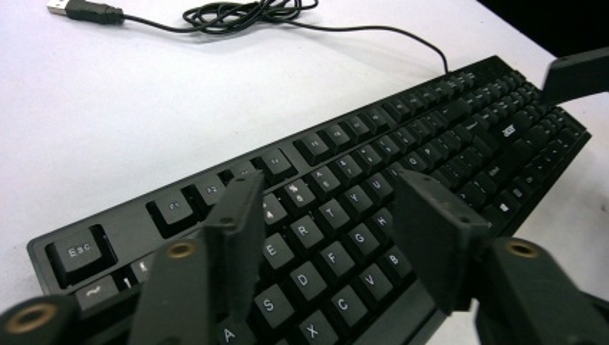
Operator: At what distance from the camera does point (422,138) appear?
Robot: 21.9 cm.
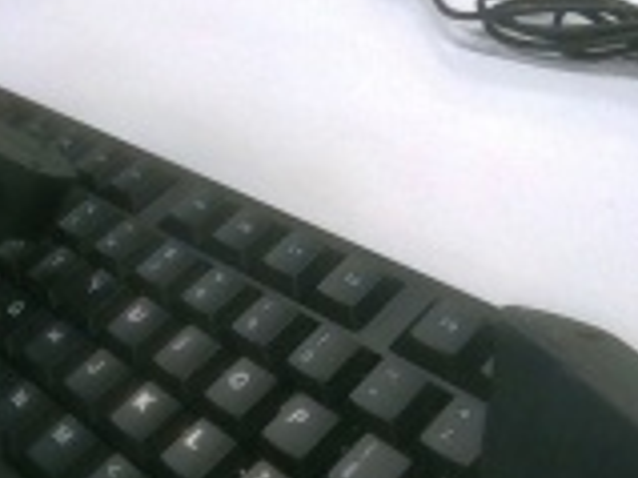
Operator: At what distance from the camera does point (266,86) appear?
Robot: 34.2 cm.
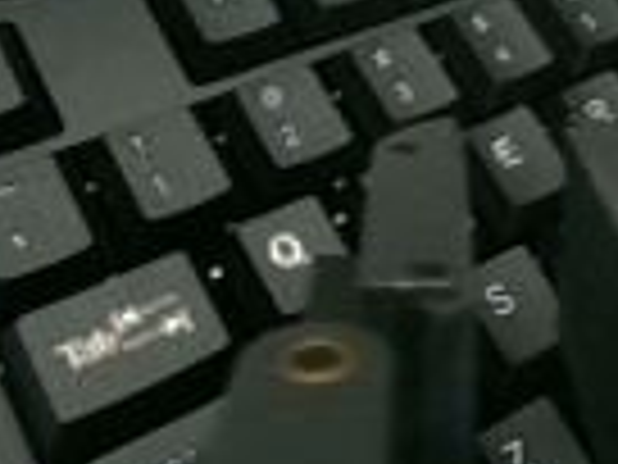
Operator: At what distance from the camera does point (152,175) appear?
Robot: 13.2 cm.
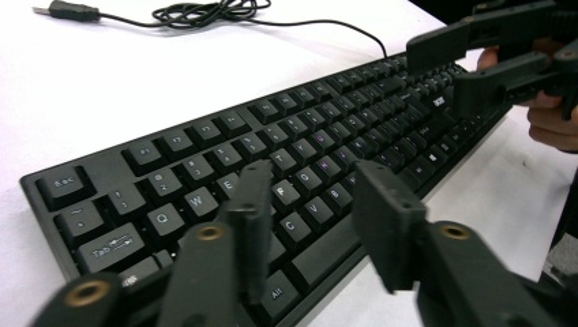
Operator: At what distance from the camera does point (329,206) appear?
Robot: 17.7 cm.
